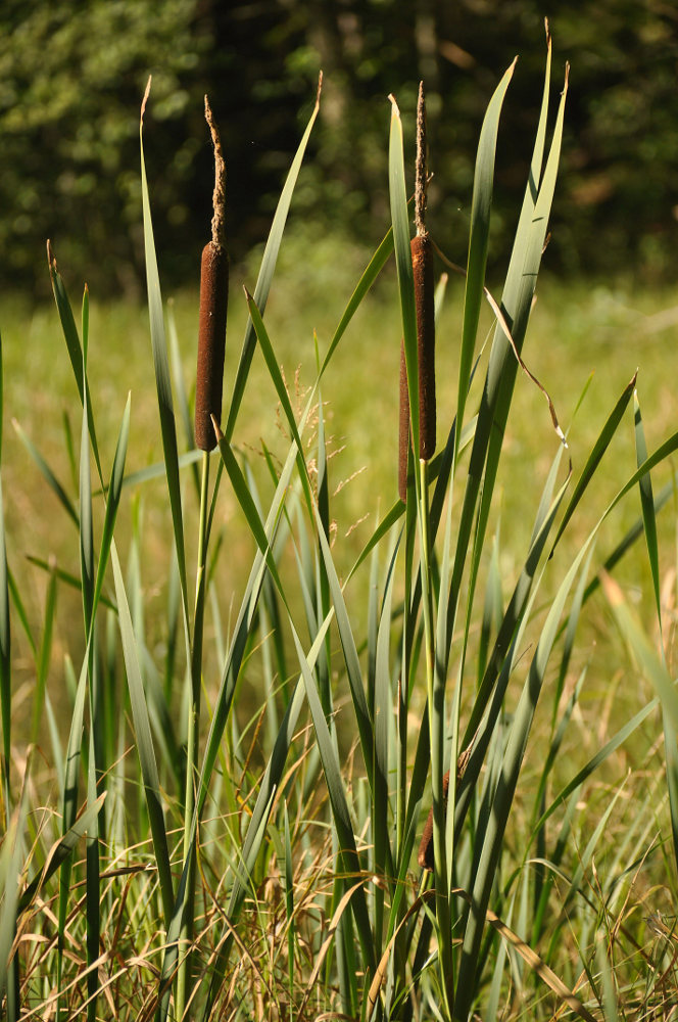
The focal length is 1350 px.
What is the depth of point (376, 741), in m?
1.23
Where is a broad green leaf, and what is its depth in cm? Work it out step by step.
Pixel: (163, 373)
Edges: (147, 87), (188, 626)
Apparent size = √((188 − 147)² + (626 − 87)²) = 541 px
Physical size ≈ 46.1 cm
Distance from the camera = focal length × physical size / apparent size = 1350 × 46.1 / 541 = 115.0 cm
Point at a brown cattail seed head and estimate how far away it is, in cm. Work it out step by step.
Pixel: (426, 340)
Edges: (422, 234), (428, 459)
Apparent size = √((428 − 422)² + (459 − 234)²) = 225 px
Physical size ≈ 18.4 cm
Distance from the camera = focal length × physical size / apparent size = 1350 × 18.4 / 225 = 110.4 cm
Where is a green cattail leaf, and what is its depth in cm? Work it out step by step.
Pixel: (505, 356)
Edges: (448, 630), (567, 82)
Apparent size = √((567 − 448)² + (630 − 82)²) = 561 px
Physical size ≈ 46.2 cm
Distance from the camera = focal length × physical size / apparent size = 1350 × 46.2 / 561 = 111.2 cm
